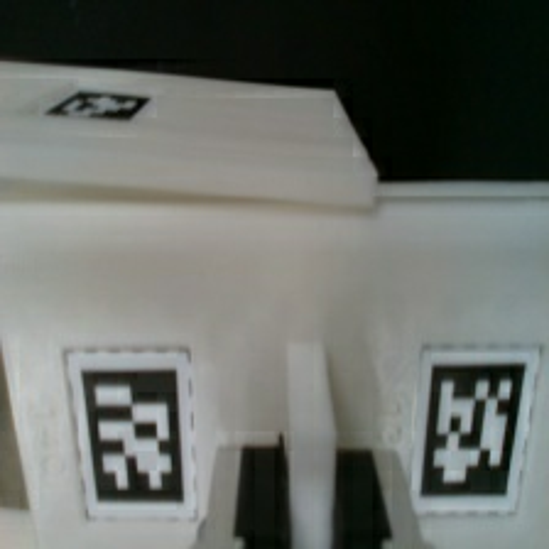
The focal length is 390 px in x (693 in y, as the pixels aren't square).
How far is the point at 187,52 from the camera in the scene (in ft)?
0.400

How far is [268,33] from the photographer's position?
120mm

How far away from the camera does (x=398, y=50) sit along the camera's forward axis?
121mm

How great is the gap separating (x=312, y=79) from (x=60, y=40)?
0.262 ft

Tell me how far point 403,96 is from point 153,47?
0.261 ft

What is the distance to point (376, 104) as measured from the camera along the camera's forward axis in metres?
0.125

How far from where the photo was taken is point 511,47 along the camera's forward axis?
0.395ft

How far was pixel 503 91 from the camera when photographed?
123mm

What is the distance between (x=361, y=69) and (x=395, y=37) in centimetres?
1.1

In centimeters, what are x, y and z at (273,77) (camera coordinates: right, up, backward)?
(-0.2, 3.5, -12.4)

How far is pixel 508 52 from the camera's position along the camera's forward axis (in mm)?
121

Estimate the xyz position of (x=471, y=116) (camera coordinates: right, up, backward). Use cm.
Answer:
(6.2, 2.8, -12.5)

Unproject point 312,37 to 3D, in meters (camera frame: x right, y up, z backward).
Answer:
(0.011, 0.041, -0.120)

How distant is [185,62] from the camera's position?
0.403 feet

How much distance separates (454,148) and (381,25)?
0.034m

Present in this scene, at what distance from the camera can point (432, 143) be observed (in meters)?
0.127

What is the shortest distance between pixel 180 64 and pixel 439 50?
0.267ft

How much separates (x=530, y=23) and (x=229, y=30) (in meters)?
0.093
